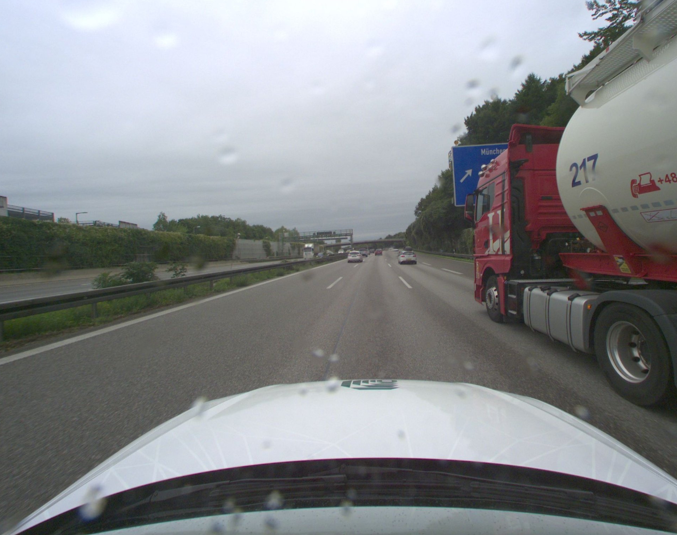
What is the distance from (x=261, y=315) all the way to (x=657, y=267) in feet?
24.5

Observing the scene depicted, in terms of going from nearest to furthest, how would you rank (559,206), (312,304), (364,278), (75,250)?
(559,206), (312,304), (364,278), (75,250)

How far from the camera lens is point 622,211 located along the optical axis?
3381 millimetres

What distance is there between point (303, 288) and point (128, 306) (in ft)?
20.2

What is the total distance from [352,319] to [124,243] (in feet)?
128

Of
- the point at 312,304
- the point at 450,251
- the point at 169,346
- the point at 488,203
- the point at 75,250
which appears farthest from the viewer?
the point at 450,251

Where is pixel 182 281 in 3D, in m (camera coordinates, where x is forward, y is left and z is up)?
(11.85, 5.12, -0.43)

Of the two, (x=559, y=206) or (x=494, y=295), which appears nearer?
(x=559, y=206)

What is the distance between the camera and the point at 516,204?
5.72 meters

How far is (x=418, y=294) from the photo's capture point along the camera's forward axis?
11.6 m

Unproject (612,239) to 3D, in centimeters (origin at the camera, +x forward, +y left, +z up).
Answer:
(420, -359, 36)

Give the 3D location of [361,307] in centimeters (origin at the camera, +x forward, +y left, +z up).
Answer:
(924, -64, -107)

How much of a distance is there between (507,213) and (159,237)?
46.0m

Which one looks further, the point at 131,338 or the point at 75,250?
the point at 75,250

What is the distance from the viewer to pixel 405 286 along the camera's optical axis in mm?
14053

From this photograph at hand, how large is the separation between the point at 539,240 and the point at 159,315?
8674mm

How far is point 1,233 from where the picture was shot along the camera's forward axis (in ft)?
88.2

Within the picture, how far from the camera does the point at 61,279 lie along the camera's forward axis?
29.3m

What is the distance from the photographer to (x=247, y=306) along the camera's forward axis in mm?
9956

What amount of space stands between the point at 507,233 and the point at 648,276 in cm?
278

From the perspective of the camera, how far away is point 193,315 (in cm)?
876

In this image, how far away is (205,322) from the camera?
786 cm
